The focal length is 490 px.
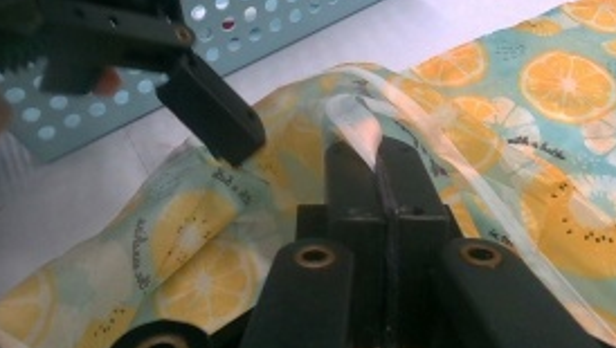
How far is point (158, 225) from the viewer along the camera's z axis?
21.6 centimetres

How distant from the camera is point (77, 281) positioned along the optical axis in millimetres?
201

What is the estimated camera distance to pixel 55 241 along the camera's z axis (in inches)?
10.22

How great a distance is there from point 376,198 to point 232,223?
0.16 meters

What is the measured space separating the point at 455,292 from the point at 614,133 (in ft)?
0.76

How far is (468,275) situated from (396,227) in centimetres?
1.4

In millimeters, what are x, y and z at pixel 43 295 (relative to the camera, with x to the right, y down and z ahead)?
(-103, 47, 196)

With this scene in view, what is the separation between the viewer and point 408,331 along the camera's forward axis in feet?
0.26

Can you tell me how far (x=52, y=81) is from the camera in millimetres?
162

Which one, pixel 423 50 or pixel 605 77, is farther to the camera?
pixel 423 50

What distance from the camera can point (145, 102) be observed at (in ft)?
0.96

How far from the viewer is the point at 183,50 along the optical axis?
17.0 centimetres

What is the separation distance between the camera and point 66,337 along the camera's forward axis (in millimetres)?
192

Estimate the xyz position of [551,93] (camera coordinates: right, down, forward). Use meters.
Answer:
(0.136, -0.045, 0.266)

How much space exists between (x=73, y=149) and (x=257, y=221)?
0.429 feet

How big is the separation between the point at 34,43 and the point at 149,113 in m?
0.16

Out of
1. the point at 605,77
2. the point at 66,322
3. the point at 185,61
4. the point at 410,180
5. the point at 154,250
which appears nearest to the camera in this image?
the point at 410,180

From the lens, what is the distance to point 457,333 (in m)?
0.06

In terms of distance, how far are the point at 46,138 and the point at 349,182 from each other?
0.24 meters

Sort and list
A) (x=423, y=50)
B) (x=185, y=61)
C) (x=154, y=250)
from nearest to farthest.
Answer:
1. (x=185, y=61)
2. (x=154, y=250)
3. (x=423, y=50)

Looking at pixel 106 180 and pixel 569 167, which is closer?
pixel 569 167

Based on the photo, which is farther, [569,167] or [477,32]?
[477,32]

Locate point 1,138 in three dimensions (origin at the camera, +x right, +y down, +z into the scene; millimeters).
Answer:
(-191, -23, 308)
